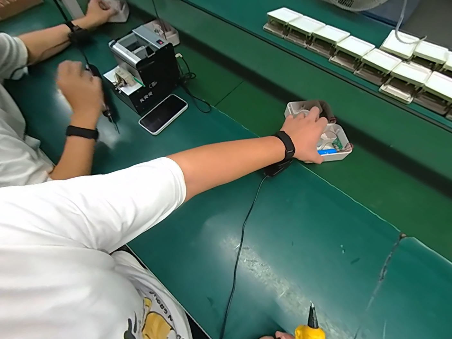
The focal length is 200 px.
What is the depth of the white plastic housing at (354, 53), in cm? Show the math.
Edge pixels: (359, 38), (343, 68)
Physical size ≈ 12.5 cm
Size in pixels = √((359 - 343)² + (68 - 38)²) = 34 px
Distance from the camera = focal length × physical size / size in pixels = 200 × 12.5 / 34 = 73.5 cm
